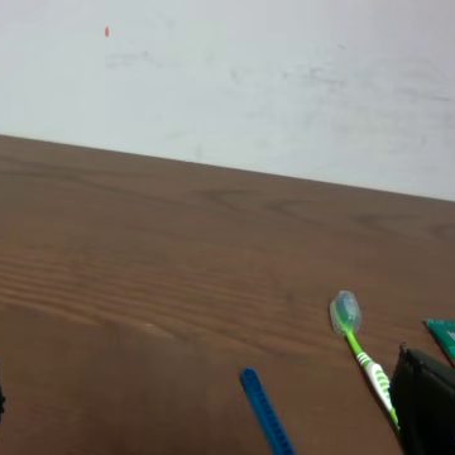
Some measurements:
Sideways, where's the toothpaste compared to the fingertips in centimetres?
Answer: right: 22.1
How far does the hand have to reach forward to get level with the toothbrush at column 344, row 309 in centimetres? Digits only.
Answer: 20.8
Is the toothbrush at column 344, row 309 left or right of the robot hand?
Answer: right
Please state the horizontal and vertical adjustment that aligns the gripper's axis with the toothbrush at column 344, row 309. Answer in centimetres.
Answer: right: 13.0, down: 13.9
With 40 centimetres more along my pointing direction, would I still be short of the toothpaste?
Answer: No
